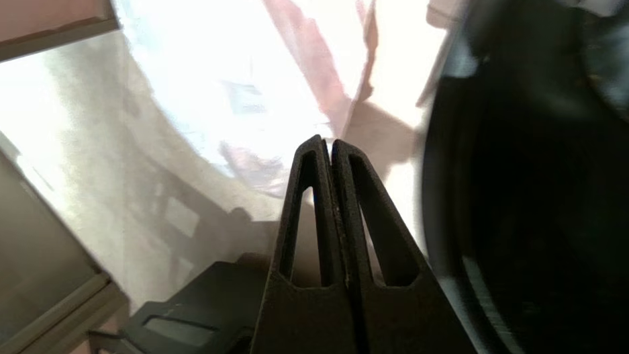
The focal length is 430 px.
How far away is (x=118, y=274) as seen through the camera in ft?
3.067

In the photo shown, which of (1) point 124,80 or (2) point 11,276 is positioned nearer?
(1) point 124,80

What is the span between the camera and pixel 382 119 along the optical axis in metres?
0.440

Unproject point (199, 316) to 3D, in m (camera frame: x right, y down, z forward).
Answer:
(-0.127, 0.153, 0.473)

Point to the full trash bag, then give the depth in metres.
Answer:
(215,48), 0.342 metres

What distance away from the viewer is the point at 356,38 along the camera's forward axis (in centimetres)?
36.0

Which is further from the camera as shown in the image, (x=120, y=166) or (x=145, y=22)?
(x=120, y=166)

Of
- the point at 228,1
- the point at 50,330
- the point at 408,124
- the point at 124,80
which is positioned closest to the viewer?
the point at 228,1

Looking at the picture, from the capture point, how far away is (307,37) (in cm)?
33.0

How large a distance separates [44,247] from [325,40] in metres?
0.903

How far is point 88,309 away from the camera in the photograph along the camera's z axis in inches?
36.90

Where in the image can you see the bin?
[538,228]

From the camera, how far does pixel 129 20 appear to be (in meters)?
0.394

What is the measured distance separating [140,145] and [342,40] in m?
0.449

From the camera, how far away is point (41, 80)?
743 mm

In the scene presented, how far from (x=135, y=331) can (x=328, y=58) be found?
1.167 feet

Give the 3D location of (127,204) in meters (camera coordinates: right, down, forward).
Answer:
(-0.342, 0.050, 0.775)

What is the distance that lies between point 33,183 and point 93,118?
15.06 inches

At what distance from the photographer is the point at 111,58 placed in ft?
2.033
